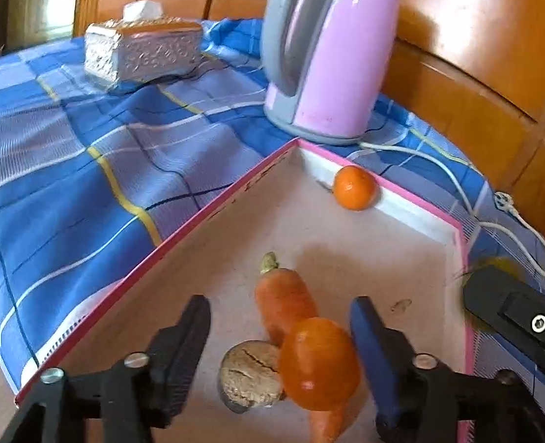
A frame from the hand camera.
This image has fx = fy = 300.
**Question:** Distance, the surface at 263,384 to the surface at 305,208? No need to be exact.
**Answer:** roughly 16 centimetres

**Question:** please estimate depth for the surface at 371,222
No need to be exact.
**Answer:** roughly 26 centimetres

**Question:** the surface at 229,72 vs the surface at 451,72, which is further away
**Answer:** the surface at 229,72

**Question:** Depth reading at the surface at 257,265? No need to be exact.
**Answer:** roughly 20 centimetres

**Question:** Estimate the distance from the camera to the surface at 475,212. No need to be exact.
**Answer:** roughly 36 centimetres

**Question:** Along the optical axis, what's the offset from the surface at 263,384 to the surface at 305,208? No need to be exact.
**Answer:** roughly 14 centimetres

